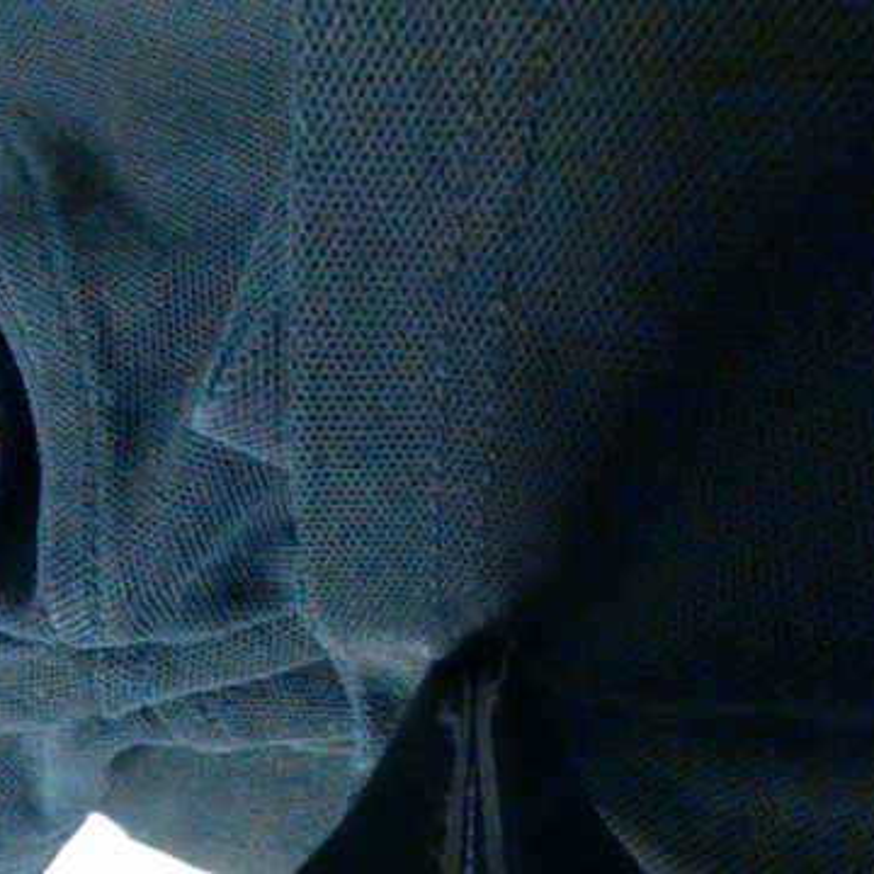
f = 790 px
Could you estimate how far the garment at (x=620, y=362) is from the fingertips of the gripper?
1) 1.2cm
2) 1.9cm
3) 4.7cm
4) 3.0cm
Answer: 3) 4.7cm
